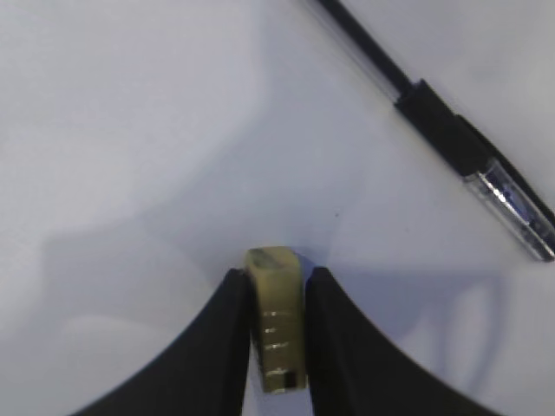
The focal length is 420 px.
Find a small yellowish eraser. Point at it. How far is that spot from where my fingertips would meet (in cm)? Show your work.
Where the fingertips would meet: pixel (274, 280), depth ~ 12.1 cm
Small yellowish eraser: pixel (276, 329), depth ~ 10.4 cm
Forward = object depth - fingertip depth = 10.4 - 12.1 = -1.7 cm
Right of the fingertips ~ 0.0 cm
Down from the fingertips ~ 0.8 cm
Distance = sqrt(forward**2 + right**2 + down**2) = sqrt((-1.7)**2 + 0.0**2 + 0.8**2) = 1.9 cm
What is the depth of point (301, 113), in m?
0.121
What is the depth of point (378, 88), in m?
0.123
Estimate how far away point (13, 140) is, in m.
0.112
